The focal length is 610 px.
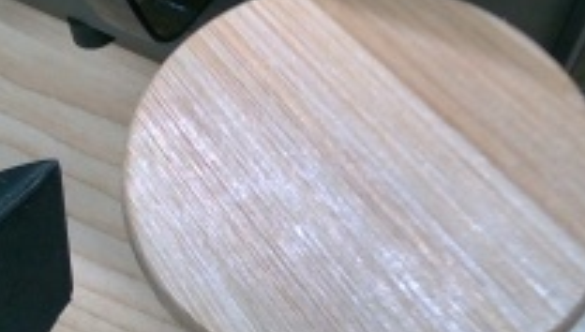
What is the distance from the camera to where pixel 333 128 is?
0.083 meters

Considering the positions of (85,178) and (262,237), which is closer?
(262,237)

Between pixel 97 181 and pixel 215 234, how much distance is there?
111mm

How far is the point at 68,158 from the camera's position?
180mm

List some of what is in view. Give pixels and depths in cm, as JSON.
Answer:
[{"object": "wooden-lidded jar", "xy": [369, 189], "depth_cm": 7.8}]

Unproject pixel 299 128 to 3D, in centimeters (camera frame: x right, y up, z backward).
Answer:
(0.1, 0.5, -8.3)

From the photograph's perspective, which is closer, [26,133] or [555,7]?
[555,7]

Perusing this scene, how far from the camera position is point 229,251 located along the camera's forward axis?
0.074 metres

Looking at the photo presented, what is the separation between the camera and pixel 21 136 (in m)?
0.184

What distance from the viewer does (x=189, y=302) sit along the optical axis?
70 mm

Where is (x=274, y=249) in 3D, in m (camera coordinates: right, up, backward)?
(-0.002, -0.010, -0.074)

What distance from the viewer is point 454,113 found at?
0.275ft

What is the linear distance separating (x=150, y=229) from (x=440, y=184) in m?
0.037

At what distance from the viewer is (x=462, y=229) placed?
0.245 feet

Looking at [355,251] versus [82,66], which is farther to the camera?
[82,66]

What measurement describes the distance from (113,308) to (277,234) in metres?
0.094

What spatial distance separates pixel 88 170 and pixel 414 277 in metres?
0.130

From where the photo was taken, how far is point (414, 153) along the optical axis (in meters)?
0.081
